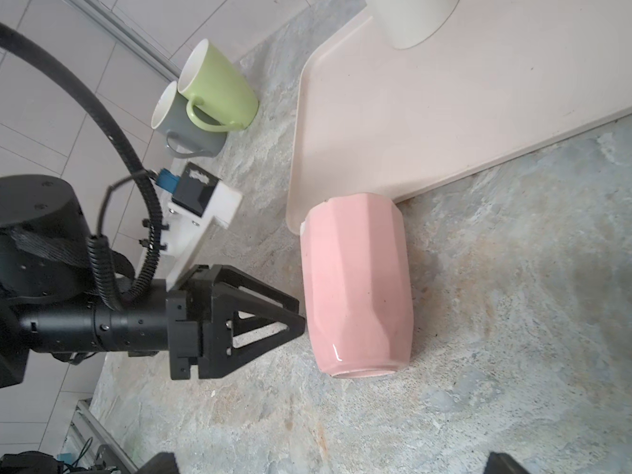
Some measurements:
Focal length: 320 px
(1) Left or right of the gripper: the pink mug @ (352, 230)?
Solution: Right for the pink mug @ (352, 230).
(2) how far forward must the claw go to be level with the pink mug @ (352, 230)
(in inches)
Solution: Roughly 6.0 inches ahead of the tips.
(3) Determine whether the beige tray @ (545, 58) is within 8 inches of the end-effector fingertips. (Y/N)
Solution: N.
